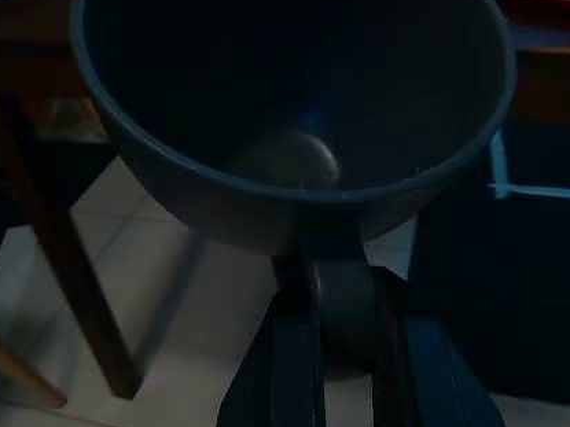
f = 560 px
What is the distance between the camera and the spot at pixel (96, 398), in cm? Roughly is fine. 94 centimetres.
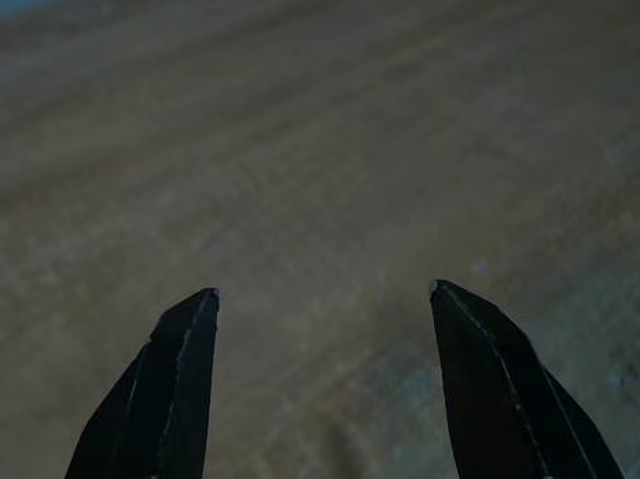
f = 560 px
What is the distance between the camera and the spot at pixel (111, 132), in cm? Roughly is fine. 30 centimetres.
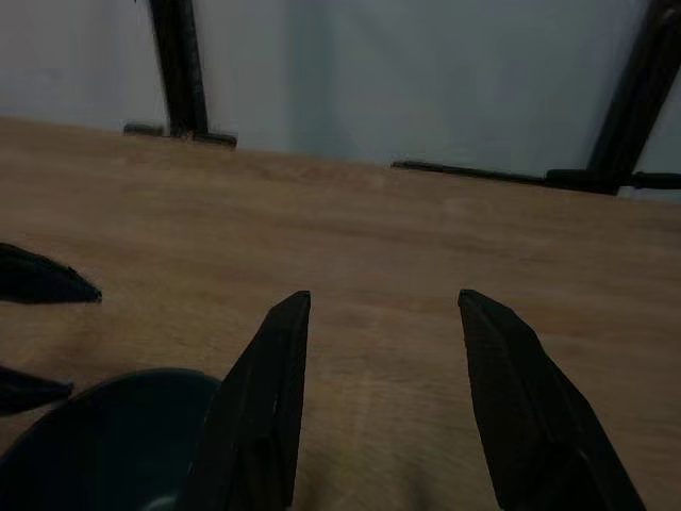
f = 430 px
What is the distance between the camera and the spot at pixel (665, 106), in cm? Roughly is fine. 73 centimetres.
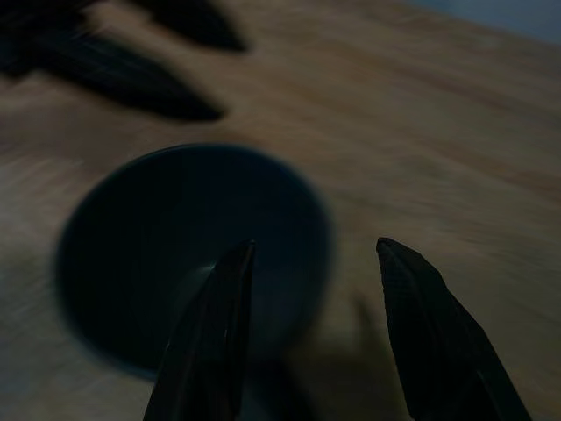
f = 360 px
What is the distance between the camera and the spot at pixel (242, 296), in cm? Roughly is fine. 8 centimetres.
